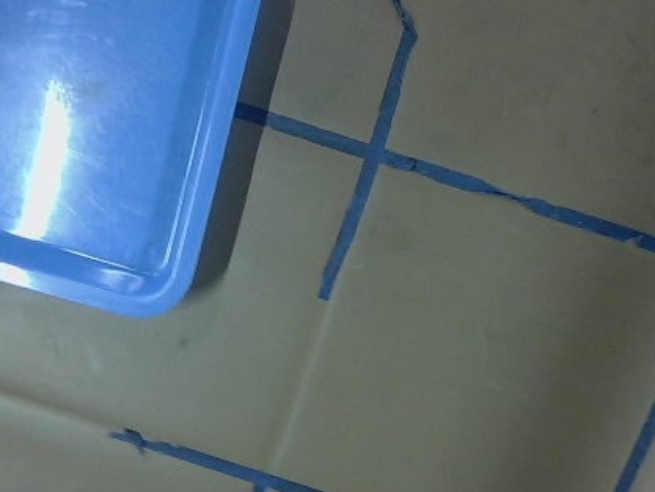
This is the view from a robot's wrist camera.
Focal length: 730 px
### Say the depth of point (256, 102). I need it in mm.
approximately 475 mm

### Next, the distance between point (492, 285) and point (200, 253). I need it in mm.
approximately 195 mm

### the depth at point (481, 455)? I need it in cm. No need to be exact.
approximately 50 cm

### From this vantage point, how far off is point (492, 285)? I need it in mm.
approximately 479 mm

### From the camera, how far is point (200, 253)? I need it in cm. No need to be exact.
approximately 49 cm

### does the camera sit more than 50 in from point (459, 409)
no

